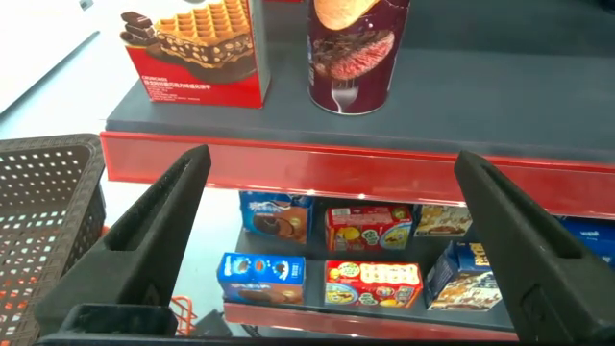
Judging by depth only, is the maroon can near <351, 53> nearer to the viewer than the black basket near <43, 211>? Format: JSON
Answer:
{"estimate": true}
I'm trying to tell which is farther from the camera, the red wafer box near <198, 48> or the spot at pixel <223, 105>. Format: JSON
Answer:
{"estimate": "spot at pixel <223, 105>"}
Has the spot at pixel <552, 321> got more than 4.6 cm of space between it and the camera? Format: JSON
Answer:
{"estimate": true}
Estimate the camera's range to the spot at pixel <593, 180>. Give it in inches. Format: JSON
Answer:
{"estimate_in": 8.2}
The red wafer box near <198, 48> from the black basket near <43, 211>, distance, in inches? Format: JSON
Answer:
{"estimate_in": 10.9}
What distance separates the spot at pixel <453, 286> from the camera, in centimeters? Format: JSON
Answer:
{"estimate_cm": 43.7}
